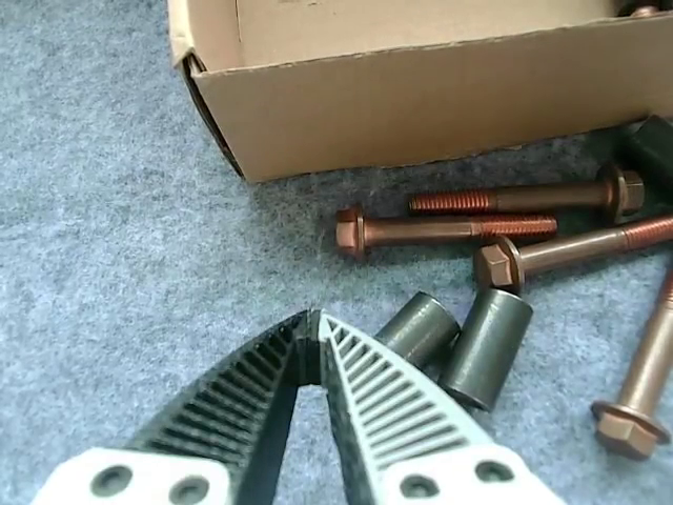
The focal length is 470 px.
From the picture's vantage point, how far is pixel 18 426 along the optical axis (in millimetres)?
153

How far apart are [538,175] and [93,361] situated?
0.547ft

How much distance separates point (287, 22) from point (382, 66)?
0.328 feet

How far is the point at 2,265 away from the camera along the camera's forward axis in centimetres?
17.4

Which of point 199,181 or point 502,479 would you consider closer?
point 502,479

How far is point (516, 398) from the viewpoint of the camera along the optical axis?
14.6 cm

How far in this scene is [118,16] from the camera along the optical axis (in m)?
0.211

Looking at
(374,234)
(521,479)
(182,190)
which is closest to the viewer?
(521,479)

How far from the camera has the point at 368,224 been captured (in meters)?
0.156

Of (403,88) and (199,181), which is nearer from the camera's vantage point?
(403,88)

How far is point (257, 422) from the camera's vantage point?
0.293 feet

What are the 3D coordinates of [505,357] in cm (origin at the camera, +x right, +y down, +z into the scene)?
(4.9, 3.0, 13.8)

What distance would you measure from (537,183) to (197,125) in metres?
0.131

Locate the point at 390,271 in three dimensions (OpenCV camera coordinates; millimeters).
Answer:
(19, 7, 163)

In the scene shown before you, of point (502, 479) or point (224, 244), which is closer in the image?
point (502, 479)

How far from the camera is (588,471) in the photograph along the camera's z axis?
0.454 ft

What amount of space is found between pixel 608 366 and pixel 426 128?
0.304 ft

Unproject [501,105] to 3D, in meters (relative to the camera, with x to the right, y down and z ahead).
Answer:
(0.049, -0.044, 0.142)

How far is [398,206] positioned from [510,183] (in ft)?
0.134

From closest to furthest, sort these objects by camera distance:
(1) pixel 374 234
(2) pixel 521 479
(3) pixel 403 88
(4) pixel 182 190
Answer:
(2) pixel 521 479, (3) pixel 403 88, (1) pixel 374 234, (4) pixel 182 190

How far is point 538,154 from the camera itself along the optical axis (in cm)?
17.3

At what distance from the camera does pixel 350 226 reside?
15.4 centimetres
